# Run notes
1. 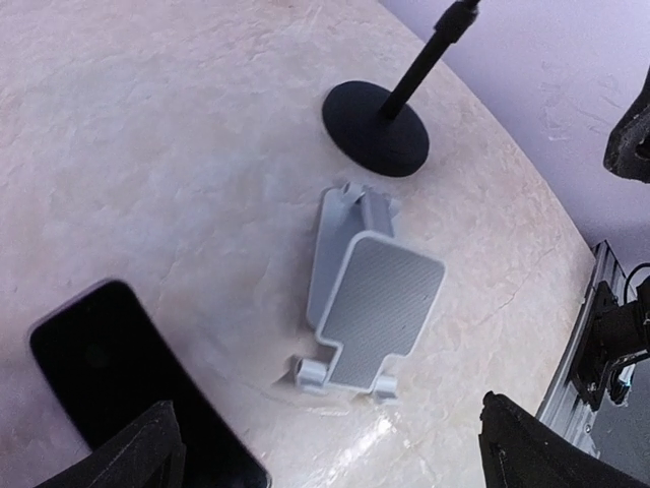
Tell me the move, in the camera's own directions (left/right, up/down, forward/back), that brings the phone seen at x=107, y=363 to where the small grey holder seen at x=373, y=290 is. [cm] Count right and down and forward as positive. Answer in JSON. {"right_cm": 14.1, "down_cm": -3.7, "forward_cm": 3.8}
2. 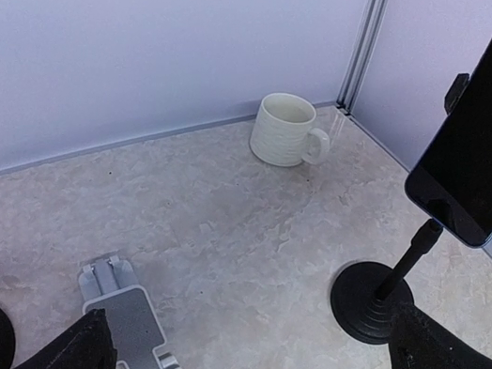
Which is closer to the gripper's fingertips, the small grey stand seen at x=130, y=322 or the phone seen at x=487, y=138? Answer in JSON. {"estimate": "phone"}
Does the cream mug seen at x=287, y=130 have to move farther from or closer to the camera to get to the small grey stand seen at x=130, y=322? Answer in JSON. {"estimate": "closer"}
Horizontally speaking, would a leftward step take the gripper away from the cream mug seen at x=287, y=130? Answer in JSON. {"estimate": true}
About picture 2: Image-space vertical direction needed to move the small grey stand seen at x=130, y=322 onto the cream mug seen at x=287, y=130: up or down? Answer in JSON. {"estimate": "up"}
